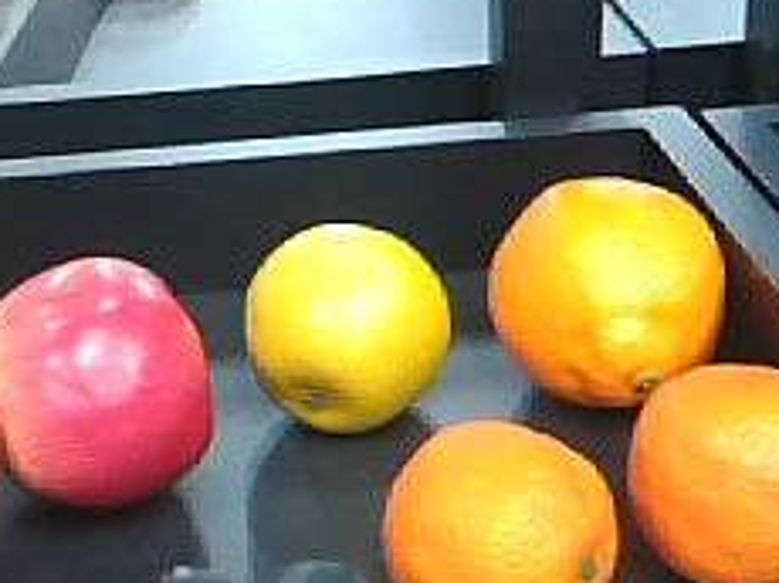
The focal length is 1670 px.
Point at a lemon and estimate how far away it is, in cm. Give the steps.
Pixel: (343, 313)
Opposite edges: (347, 225), (347, 432)
Size in pixels = 432 - 225 = 207 px
True size ≈ 8.4 cm
Distance from the camera = focal length * true size / size in pixels = 1670 * 8.4 / 207 = 67.8 cm
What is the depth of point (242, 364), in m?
0.76
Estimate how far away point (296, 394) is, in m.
0.68
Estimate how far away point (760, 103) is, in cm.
86.0
